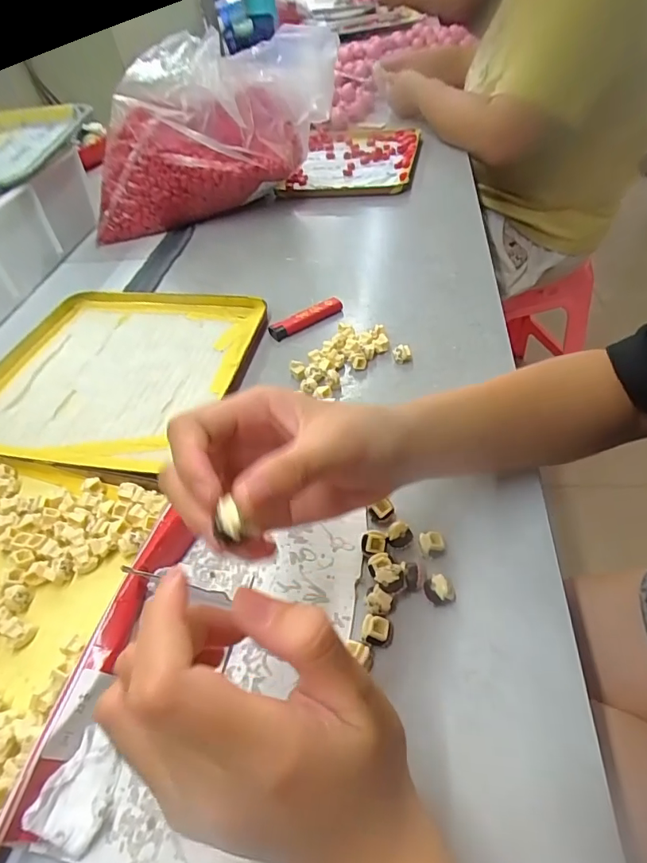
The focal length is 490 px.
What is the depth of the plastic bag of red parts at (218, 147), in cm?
64.3
